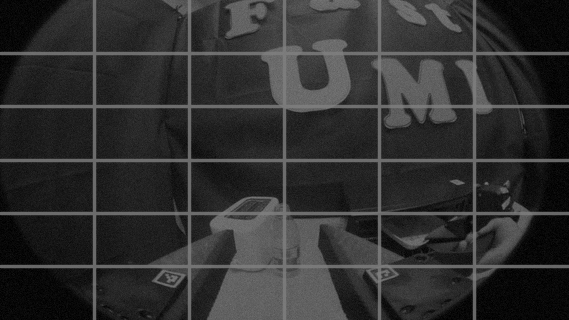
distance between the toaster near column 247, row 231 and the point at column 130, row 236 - 527 mm
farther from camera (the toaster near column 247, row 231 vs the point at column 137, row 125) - The point at column 137, row 125
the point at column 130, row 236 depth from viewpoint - 462 mm
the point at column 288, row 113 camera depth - 666 mm
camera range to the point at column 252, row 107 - 689 mm
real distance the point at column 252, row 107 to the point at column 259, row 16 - 620 mm
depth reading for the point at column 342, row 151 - 664 mm
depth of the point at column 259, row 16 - 688 mm
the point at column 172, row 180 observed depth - 743 mm
